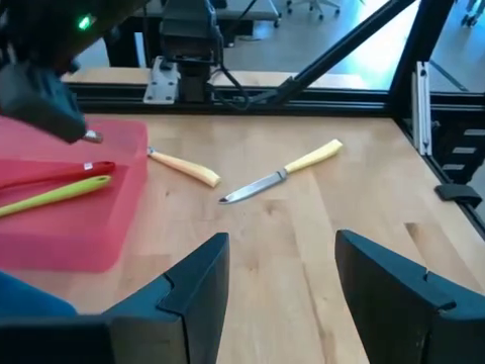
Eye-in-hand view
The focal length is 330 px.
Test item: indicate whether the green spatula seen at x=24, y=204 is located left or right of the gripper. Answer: left
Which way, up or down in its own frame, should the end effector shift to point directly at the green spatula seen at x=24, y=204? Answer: down
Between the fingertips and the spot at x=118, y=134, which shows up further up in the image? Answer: the spot at x=118, y=134
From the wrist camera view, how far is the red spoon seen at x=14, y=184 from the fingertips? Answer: 412 mm
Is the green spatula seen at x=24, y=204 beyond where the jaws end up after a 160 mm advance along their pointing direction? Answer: yes
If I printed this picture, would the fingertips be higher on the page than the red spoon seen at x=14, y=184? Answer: no
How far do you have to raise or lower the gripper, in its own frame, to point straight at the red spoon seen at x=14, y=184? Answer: down by 78 mm
